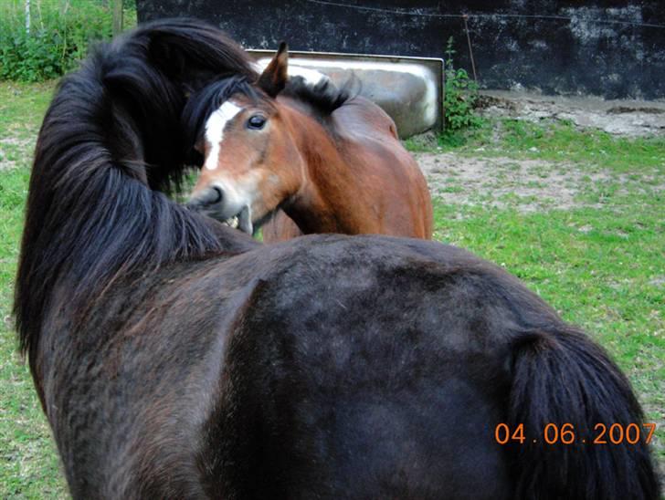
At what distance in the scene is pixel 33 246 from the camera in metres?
2.40

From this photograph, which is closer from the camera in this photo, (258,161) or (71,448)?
(71,448)

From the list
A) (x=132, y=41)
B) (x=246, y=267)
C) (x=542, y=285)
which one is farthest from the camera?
(x=542, y=285)

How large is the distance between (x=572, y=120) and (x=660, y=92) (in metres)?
1.03

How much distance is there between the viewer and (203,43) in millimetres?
3016

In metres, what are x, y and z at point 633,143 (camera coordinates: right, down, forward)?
(3.09, -1.09, 8.58)

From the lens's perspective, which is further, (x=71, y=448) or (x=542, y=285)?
(x=542, y=285)

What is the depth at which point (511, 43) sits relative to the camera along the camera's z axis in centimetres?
905

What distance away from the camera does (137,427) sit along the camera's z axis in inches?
67.4

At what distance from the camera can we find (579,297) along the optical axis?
514 cm

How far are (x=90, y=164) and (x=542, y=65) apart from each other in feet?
24.7

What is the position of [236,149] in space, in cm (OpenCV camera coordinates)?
(-37, -39, 325)

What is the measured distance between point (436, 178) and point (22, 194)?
3560 millimetres

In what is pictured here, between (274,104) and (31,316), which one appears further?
(274,104)

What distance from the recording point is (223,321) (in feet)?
5.32

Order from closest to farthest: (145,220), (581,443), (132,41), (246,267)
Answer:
(581,443) → (246,267) → (145,220) → (132,41)

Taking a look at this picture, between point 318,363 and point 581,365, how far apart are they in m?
0.45

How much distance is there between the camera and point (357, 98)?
15.8ft

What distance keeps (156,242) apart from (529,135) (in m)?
7.15

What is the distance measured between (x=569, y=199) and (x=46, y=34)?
6485 millimetres

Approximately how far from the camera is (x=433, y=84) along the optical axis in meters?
8.46

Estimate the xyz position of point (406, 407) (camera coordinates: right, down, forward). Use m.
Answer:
(0.12, 0.27, 1.41)

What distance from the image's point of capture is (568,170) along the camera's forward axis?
783cm
